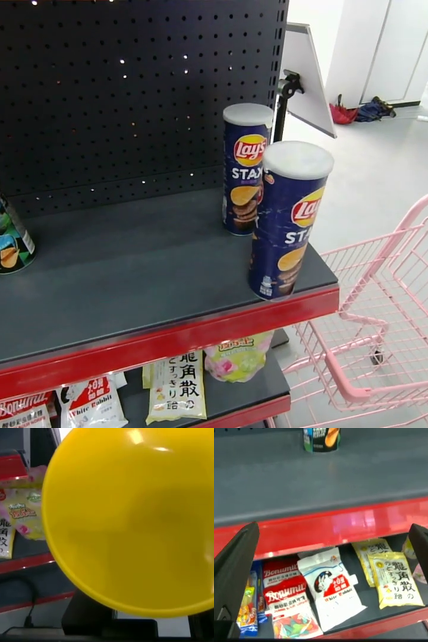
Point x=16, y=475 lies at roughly 36.3 centimetres from the camera.
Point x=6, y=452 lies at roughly 34.3 centimetres from the camera.
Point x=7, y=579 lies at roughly 111.7 centimetres from the camera.
